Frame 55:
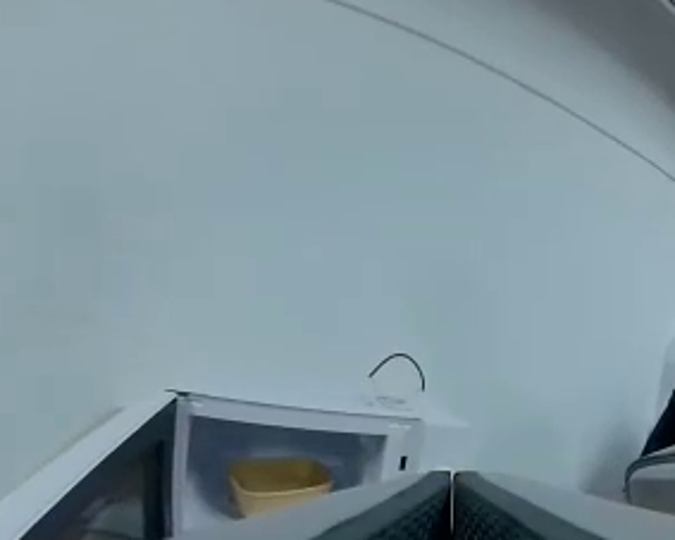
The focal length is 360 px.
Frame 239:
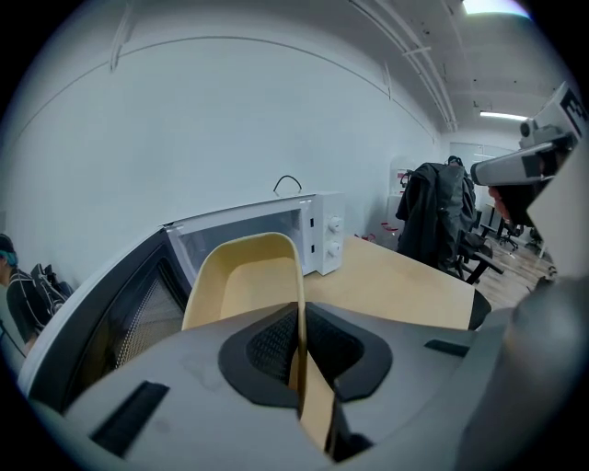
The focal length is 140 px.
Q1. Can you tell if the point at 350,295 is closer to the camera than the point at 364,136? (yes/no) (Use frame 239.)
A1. yes

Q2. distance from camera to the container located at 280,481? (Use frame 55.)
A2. About 561 millimetres from the camera.

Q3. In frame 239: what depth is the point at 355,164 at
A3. Somewhere near 1061 millimetres.

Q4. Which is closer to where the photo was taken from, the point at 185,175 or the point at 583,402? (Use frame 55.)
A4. The point at 185,175, by the look of it.

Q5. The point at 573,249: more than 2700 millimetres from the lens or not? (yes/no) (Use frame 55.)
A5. no

